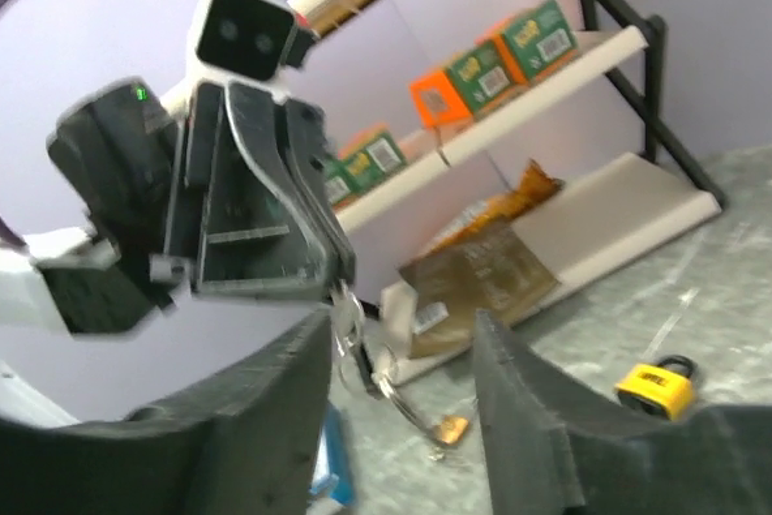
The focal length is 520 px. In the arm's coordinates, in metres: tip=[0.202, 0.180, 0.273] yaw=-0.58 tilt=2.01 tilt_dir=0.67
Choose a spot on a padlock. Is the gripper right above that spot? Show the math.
Padlock: pixel (659, 389)
Where the gripper would land: below the image
Gap right in the image ≈ 0.067 m
Gap up in the image ≈ 0.201 m
Image right, in the arm's axes = (cos(yaw), sin(yaw)) = (cos(-0.58), sin(-0.58)) = (0.836, -0.548)
Image up, in the arm's axes = (-sin(yaw), cos(yaw)) = (0.548, 0.836)
Move = gap right × image right + gap up × image up = 0.067 × (0.836, -0.548) + 0.201 × (0.548, 0.836) = (0.166, 0.131) m
New position = tip + move = (0.202, 0.180) + (0.166, 0.131) = (0.368, 0.311) m
Length of the move = √(0.166² + 0.131²) = 0.211 m
Lined up (within 0.02 m)? 0.211 ≥ 0.02, so no
